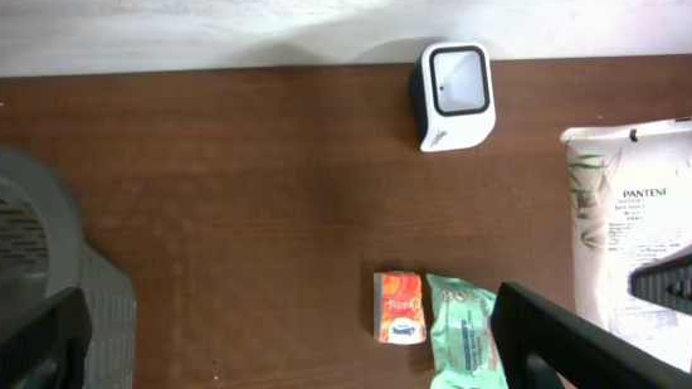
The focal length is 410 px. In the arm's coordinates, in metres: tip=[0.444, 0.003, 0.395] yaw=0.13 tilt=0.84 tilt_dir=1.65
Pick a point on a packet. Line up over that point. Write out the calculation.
Packet: at (464, 350)
Going straight down, the gripper lands at: (270, 321)
Gap right in the image ≈ 0.214 m
Gap up in the image ≈ -0.028 m
Image right, in the arm's axes = (cos(yaw), sin(yaw)) = (cos(0.13), sin(0.13)) = (0.992, 0.130)
Image up, in the arm's axes = (-sin(yaw), cos(yaw)) = (-0.130, 0.992)
Move = gap right · image right + gap up · image up = 0.214 · (0.992, 0.130) + (-0.028) · (-0.130, 0.992) = (0.216, 0.000) m
Goal = tip + move = (0.444, 0.003) + (0.216, 0.000) = (0.660, 0.003) m
Distance to move = √(0.216² + 0.000²) = 0.216 m
Already lined up (within 0.02 m)? 0.216 ≥ 0.02, so no
